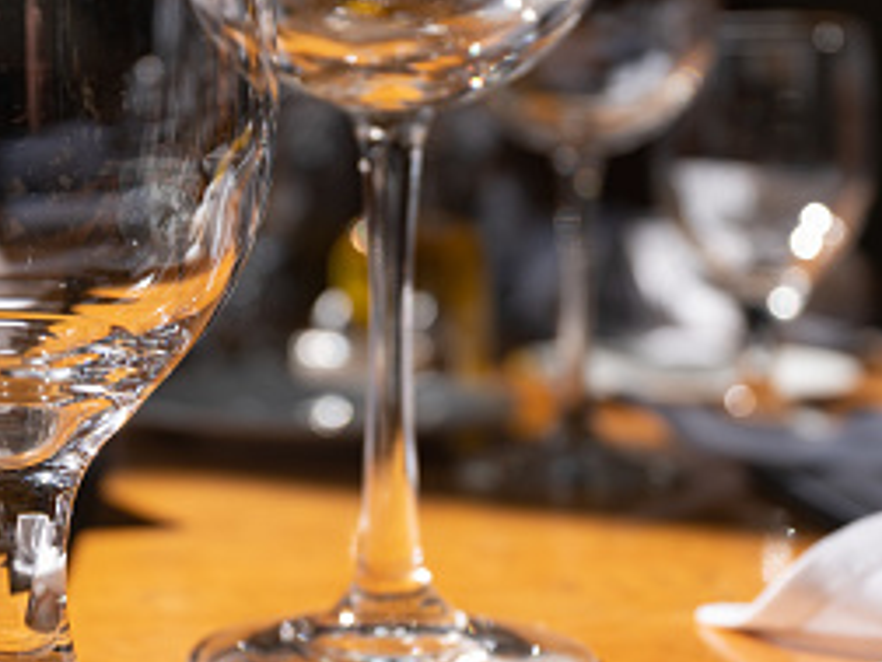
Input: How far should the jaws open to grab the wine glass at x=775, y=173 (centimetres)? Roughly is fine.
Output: 7 centimetres
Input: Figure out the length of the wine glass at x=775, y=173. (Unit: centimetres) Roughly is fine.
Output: 13 centimetres
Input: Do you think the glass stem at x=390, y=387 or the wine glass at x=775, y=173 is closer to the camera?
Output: the glass stem
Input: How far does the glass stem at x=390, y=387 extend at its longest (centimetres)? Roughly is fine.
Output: 10 centimetres
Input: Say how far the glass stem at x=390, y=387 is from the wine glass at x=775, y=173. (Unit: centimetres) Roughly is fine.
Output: 39 centimetres
